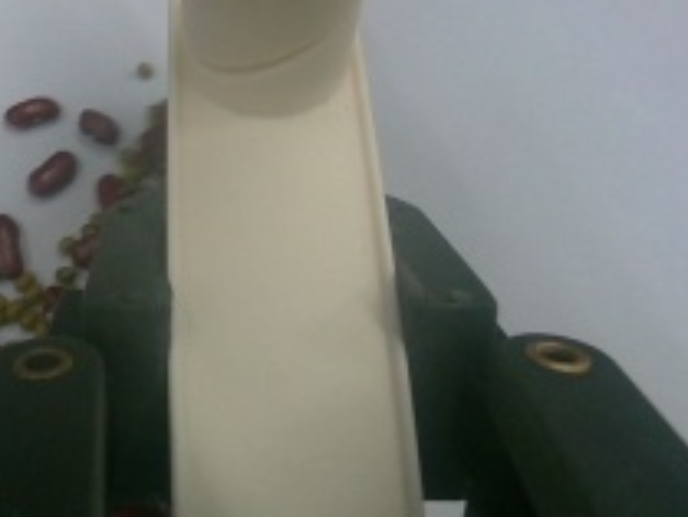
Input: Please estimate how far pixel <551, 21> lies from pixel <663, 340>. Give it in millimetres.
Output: about 117 millimetres
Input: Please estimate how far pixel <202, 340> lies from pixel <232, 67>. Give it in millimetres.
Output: about 36 millimetres
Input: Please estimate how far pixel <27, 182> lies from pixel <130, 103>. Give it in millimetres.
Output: about 38 millimetres
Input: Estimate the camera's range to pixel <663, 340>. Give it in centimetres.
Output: about 21.4 centimetres
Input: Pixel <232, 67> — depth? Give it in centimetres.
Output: about 9.2 centimetres
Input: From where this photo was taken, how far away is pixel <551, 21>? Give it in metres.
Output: about 0.265 metres
